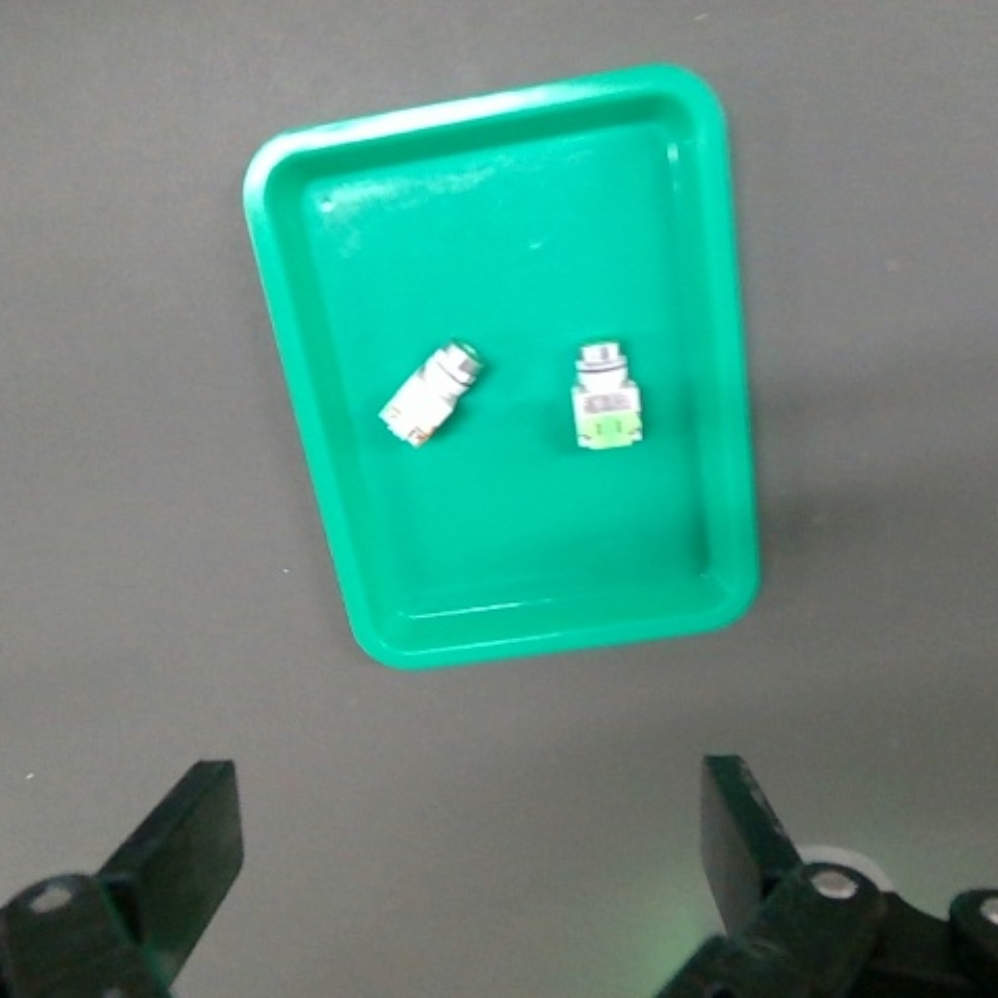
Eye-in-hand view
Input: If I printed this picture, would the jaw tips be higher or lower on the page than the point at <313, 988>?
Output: higher
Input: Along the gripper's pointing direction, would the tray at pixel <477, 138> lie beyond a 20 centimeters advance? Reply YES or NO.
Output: YES
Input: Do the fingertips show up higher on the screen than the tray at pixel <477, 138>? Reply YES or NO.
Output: NO
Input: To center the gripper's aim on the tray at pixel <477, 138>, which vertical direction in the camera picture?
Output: up
